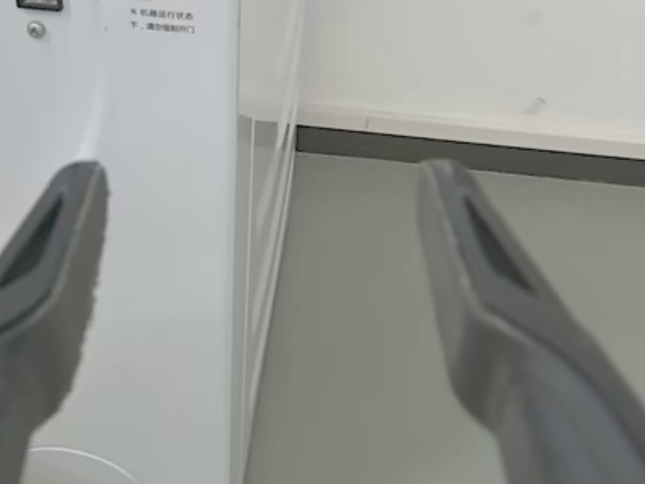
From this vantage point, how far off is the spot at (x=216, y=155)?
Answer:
The spot at (x=216, y=155) appears at a camera distance of 38.4 cm.
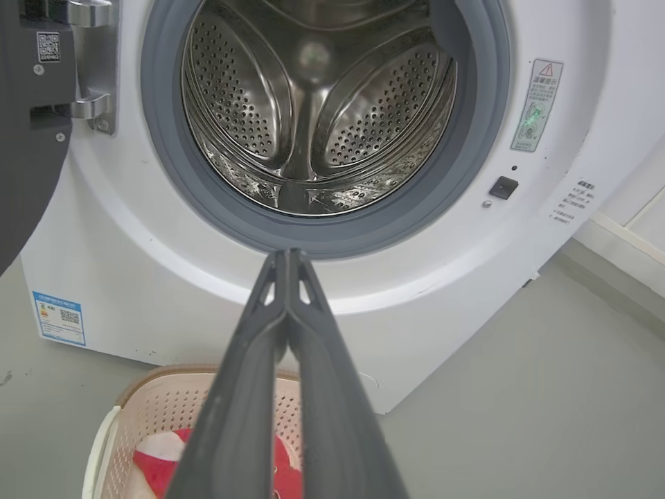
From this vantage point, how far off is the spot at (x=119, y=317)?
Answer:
The spot at (x=119, y=317) appears at a camera distance of 46.6 cm.
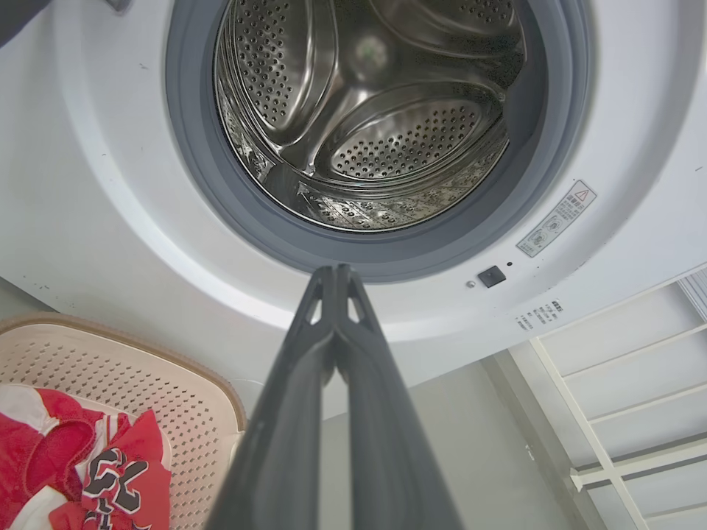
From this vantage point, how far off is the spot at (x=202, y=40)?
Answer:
The spot at (x=202, y=40) appears at a camera distance of 27.3 cm.
